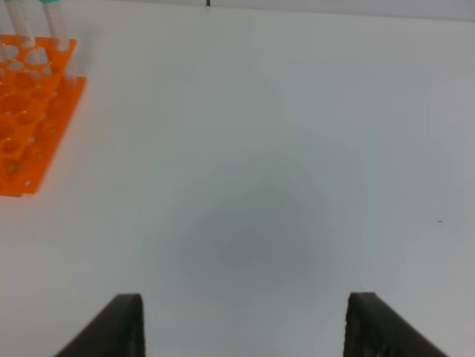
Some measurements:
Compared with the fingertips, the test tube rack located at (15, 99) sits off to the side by 17.8 centimetres left.
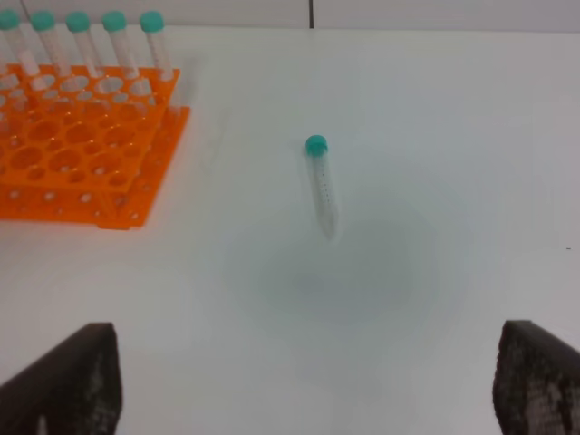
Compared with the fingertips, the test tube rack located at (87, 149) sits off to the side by 16.3 centimetres left.
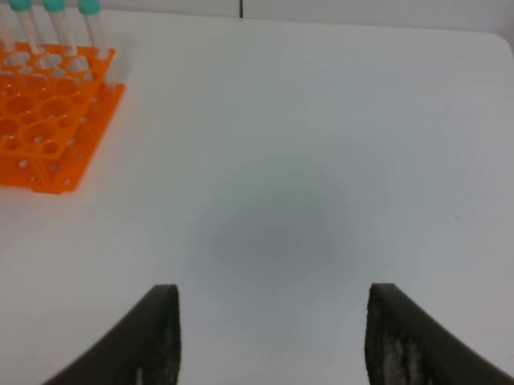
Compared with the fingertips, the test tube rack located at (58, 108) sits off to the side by 17.9 centimetres left.
